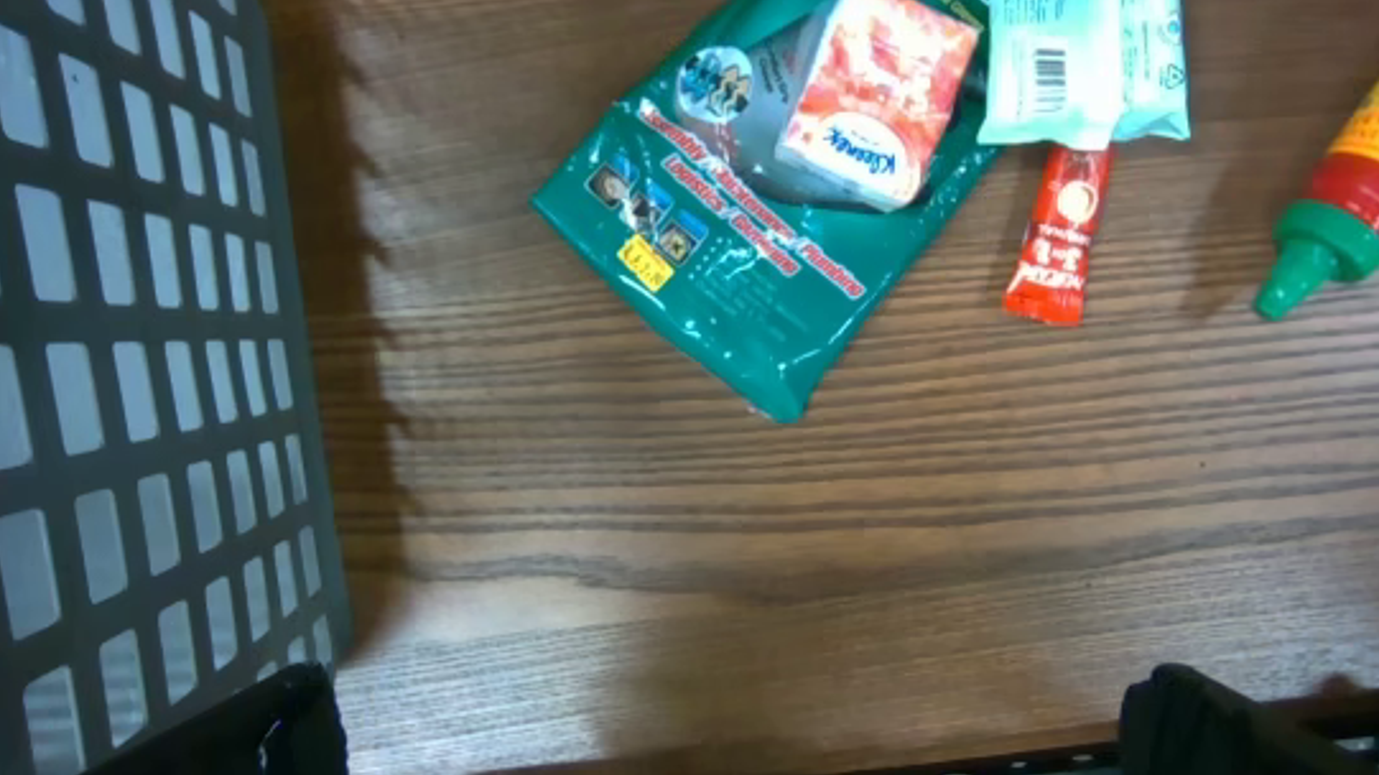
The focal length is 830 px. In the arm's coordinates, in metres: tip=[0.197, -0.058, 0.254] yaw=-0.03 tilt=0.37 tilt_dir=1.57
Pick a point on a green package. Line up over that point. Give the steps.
Green package: pixel (760, 184)
Going straight down, the gripper lands at: (745, 440)
Gap right in the picture: about 0.005 m
Gap up in the picture: about 0.105 m
Picture right, in the arm's axes = (cos(yaw), sin(yaw)) = (cos(-0.03), sin(-0.03)) = (1.000, -0.030)
Picture up, in the arm's axes = (-sin(yaw), cos(yaw)) = (0.030, 1.000)
Move = gap right * picture right + gap up * picture up = 0.005 * (1.000, -0.030) + 0.105 * (0.030, 1.000) = (0.008, 0.105) m
New position = tip + move = (0.197, -0.058) + (0.008, 0.105) = (0.205, 0.047) m
Length of the move = sqrt(0.008^2 + 0.105^2) = 0.105 m
Lined up before moving (within 0.02 m)? 0.105 >= 0.02, so no
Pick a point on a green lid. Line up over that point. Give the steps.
Green lid: pixel (1334, 248)
Going straight down, the gripper lands at: (745, 440)
Gap right in the picture: about 0.227 m
Gap up in the picture: about 0.083 m
Picture right, in the arm's axes = (cos(yaw), sin(yaw)) = (cos(-0.03), sin(-0.03)) = (1.000, -0.030)
Picture up, in the arm's axes = (-sin(yaw), cos(yaw)) = (0.030, 1.000)
Move = gap right * picture right + gap up * picture up = 0.227 * (1.000, -0.030) + 0.083 * (0.030, 1.000) = (0.229, 0.076) m
New position = tip + move = (0.197, -0.058) + (0.229, 0.076) = (0.426, 0.018) m
Length of the move = sqrt(0.229^2 + 0.076^2) = 0.241 m
Lined up before moving (within 0.02 m)? 0.241 >= 0.02, so no
